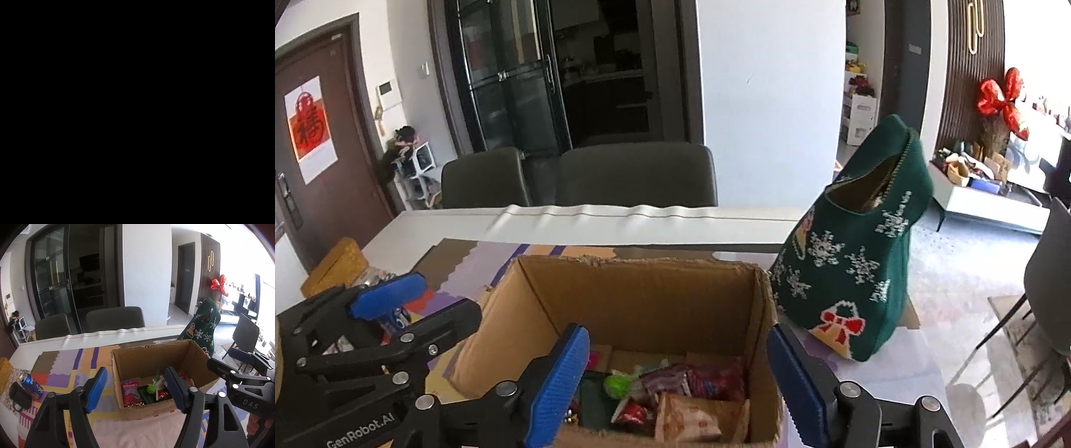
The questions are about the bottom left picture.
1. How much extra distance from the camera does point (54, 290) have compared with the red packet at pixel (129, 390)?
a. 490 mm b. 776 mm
b. 776 mm
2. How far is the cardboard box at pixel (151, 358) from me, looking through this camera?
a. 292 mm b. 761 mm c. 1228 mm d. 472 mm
a. 292 mm
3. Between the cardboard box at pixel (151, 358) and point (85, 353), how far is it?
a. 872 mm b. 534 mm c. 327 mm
c. 327 mm
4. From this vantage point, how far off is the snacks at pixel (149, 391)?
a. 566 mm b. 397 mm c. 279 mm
c. 279 mm
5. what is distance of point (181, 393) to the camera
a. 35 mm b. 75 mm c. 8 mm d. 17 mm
b. 75 mm
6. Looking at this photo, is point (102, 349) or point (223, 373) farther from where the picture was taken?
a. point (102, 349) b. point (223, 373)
a. point (102, 349)
